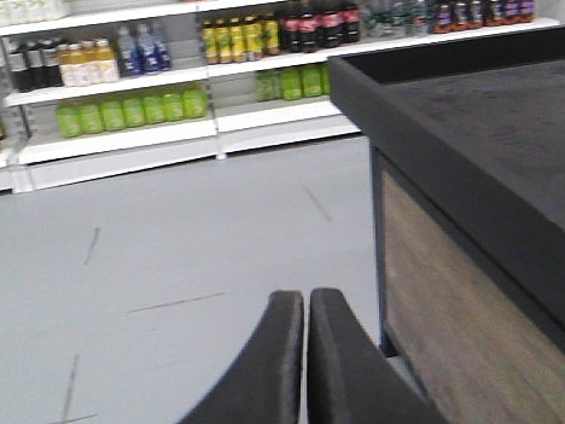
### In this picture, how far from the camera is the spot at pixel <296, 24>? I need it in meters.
2.821 meters, roughly.

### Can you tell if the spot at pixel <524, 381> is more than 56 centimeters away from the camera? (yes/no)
Yes.

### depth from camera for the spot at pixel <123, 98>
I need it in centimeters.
The spot at pixel <123, 98> sits about 287.2 centimeters away.

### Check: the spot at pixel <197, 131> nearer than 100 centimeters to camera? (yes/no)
No.

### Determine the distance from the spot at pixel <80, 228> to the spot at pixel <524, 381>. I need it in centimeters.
The distance is about 189.6 centimeters.

